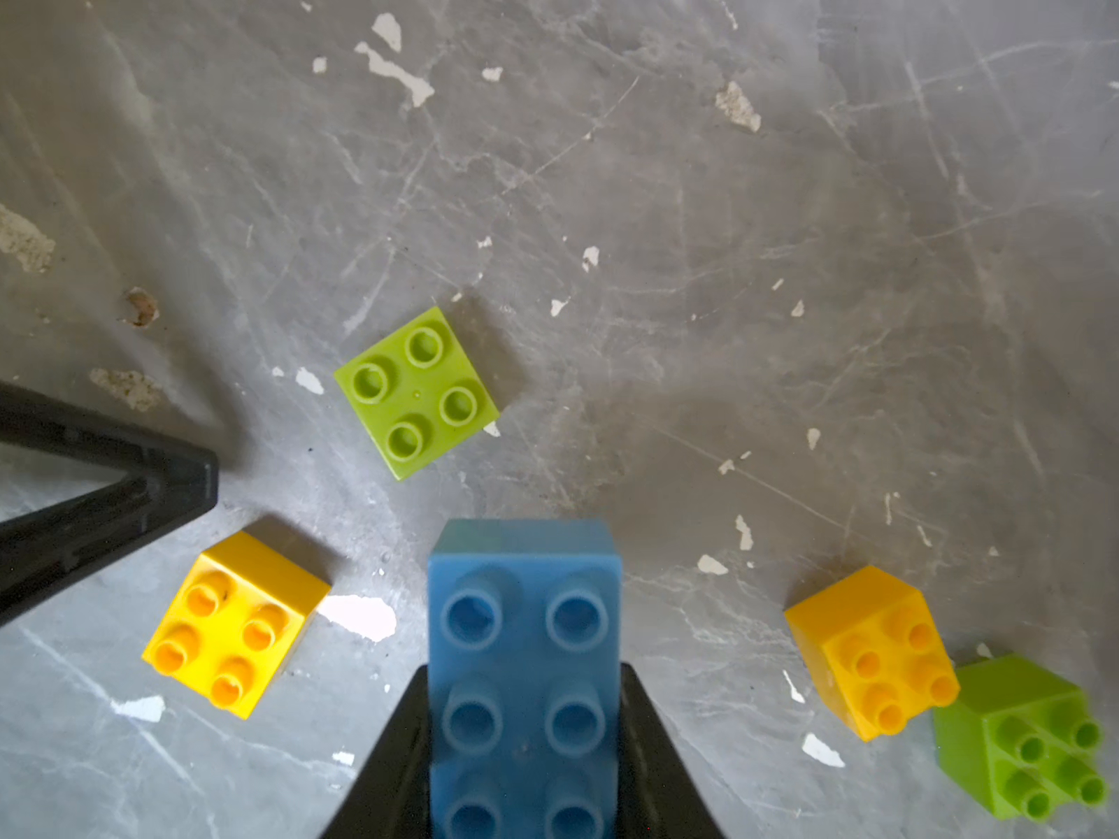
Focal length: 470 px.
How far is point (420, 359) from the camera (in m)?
0.122
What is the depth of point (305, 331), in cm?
13.9
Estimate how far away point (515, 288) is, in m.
0.141
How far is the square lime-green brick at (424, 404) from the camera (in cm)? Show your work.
Physical span ≈ 3.2 cm
Opposite edges: (384, 338), (451, 448)
Span in the image = √((451 − 384)² + (448 − 338)²) = 129 px
Depth = focal length × physical span / span in the image = 470 × 3.2 / 129 = 11.7 cm
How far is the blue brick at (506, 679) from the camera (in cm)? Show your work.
Physical span ≈ 3.1 cm
Opposite edges: (429, 679), (619, 679)
Span in the image = 619 − 429 = 190 px
Depth = focal length × physical span / span in the image = 470 × 3.1 / 190 = 7.7 cm
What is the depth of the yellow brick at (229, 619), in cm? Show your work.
Physical span ≈ 3.1 cm
Opposite edges: (180, 588), (286, 654)
Span in the image = √((286 − 180)² + (654 − 588)²) = 125 px
Depth = focal length × physical span / span in the image = 470 × 3.1 / 125 = 11.7 cm
